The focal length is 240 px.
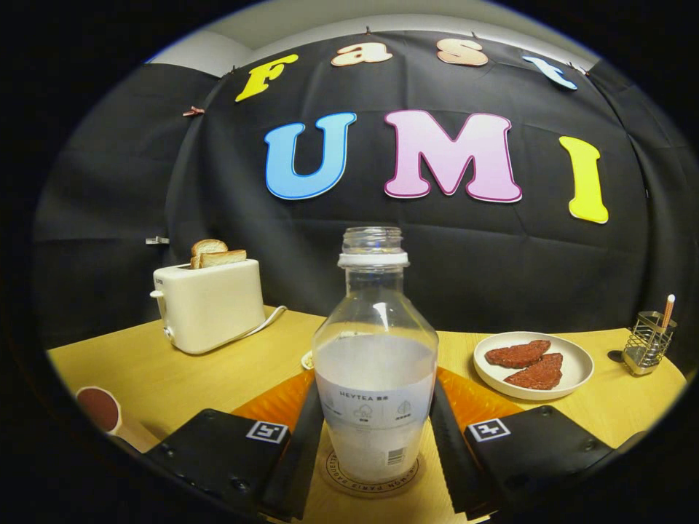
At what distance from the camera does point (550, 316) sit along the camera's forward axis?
436 millimetres

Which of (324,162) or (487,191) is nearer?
(487,191)

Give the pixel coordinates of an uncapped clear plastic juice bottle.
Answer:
(373,356)

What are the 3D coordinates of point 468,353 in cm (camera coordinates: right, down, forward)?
(19.6, 17.6, 33.7)

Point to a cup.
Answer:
(100,410)

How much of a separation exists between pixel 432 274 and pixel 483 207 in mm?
222

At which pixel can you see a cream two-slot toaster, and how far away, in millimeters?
[207,306], 342 millimeters

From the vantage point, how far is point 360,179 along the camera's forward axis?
0.579m

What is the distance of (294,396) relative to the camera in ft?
0.332

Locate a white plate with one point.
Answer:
(582,364)

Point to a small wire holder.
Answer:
[646, 342]

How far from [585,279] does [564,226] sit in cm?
17.5

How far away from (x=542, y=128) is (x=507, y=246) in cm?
42.8

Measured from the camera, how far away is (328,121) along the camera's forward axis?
1.958 ft

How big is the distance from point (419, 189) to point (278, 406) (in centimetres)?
55.7

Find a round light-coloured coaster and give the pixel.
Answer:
(344, 477)

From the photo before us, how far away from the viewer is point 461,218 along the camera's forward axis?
504 mm

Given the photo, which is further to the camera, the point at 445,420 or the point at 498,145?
the point at 498,145

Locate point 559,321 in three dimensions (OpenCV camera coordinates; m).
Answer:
(0.544, 0.176, 0.425)

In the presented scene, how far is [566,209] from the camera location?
0.397 meters

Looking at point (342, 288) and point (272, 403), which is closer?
point (272, 403)

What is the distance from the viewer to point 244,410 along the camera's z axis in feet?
0.268

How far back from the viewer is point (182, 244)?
0.885 m
